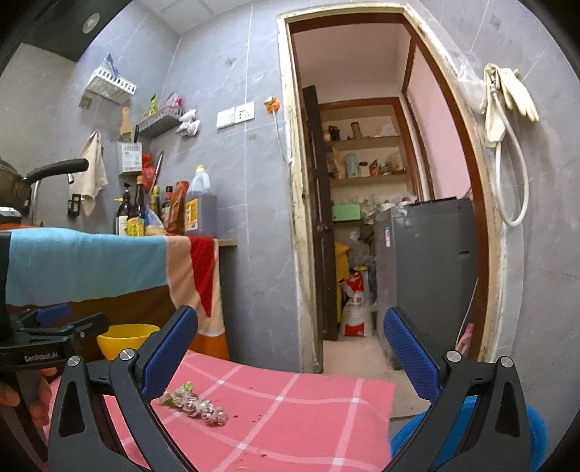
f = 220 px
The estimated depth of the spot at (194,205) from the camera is sixty-three centimetres.
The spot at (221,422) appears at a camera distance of twenty centimetres.
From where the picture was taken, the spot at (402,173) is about one hundred seventy-seven centimetres away.
